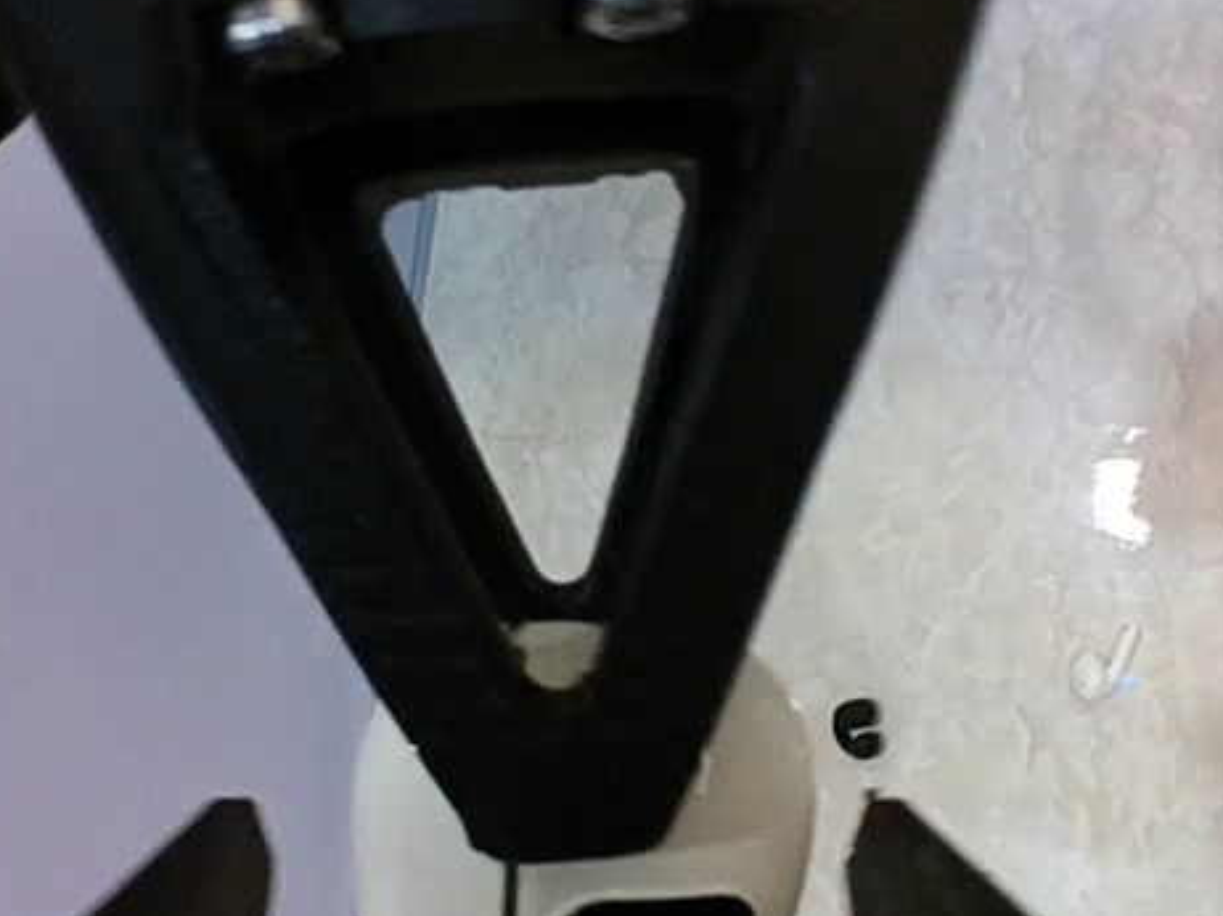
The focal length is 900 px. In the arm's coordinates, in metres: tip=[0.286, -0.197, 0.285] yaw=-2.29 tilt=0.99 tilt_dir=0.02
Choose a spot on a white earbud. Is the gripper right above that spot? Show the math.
White earbud: pixel (1094, 673)
Spot straight below the gripper: (1101, 654)
Gap right in the image ≈ -0.003 m
Gap up in the image ≈ -0.007 m
Image right, in the arm's axes = (cos(yaw), sin(yaw)) = (cos(-2.29), sin(-2.29)) = (-0.659, -0.752)
Image up, in the arm's axes = (-sin(yaw), cos(yaw)) = (0.752, -0.659)
Move = gap right · image right + gap up · image up = -0.003 · (-0.659, -0.752) + (-0.007) · (0.752, -0.659) = (-0.003, 0.007) m
New position = tip + move = (0.286, -0.197) + (-0.003, 0.007) = (0.283, -0.190) m
Length of the move = √((-0.003)² + 0.007²) = 0.008 m
Lined up (within 0.02 m)? 0.008 < 0.02, so yes
